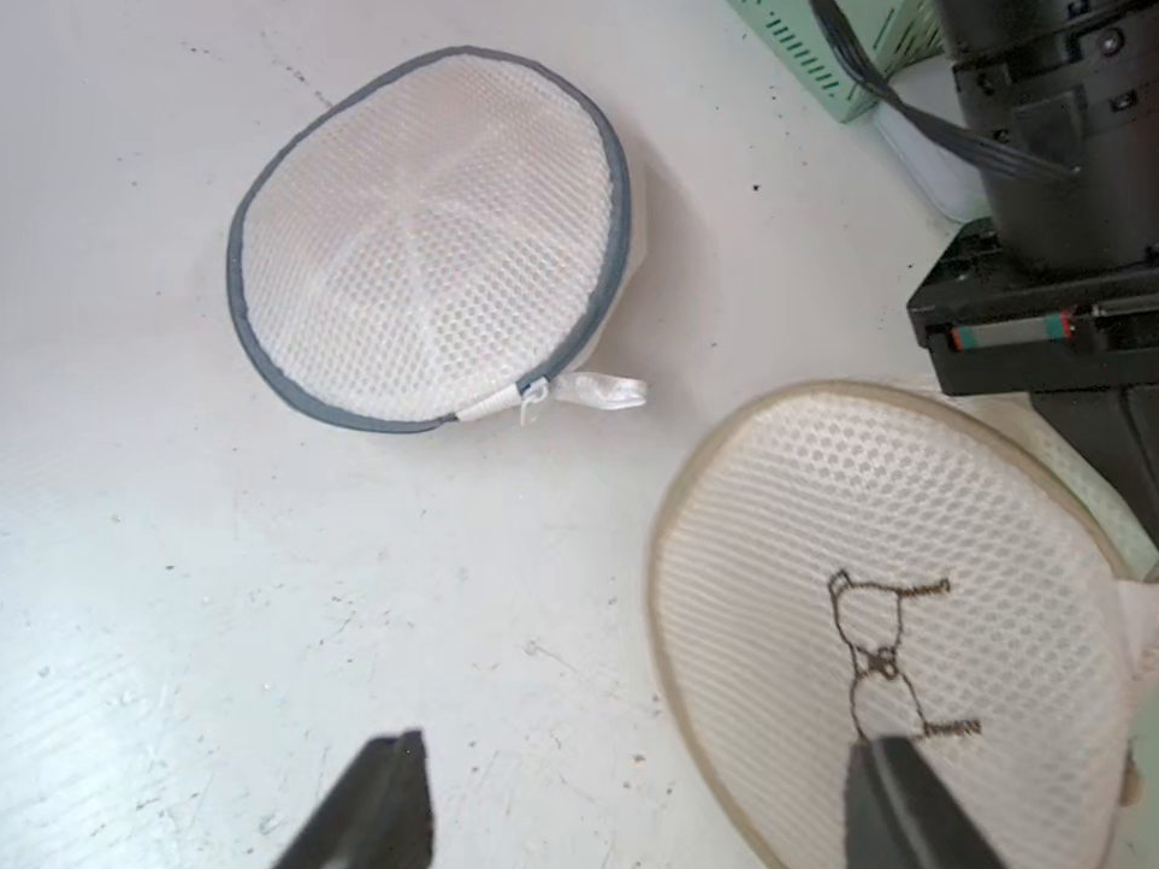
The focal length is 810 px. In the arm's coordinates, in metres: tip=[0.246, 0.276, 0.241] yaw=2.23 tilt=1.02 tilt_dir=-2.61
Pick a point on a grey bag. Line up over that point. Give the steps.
Grey bag: at (426, 241)
Where the gripper would land: (533, 824)
Gap right in the image ≈ -0.059 m
Gap up in the image ≈ 0.169 m
Image right, in the arm's axes = (cos(yaw), sin(yaw)) = (cos(2.23), sin(2.23)) = (-0.612, 0.790)
Image up, in the arm's axes = (-sin(yaw), cos(yaw)) = (-0.790, -0.612)
Move = gap right × image right + gap up × image up = -0.059 × (-0.612, 0.790) + 0.169 × (-0.790, -0.612) = (-0.097, -0.150) m
Goal = tip + move = (0.246, 0.276) + (-0.097, -0.150) = (0.149, 0.126) m
Length of the move = √((-0.097)² + (-0.150)²) = 0.179 m
Lined up before moving (within 0.02 m)? 0.179 ≥ 0.02, so no
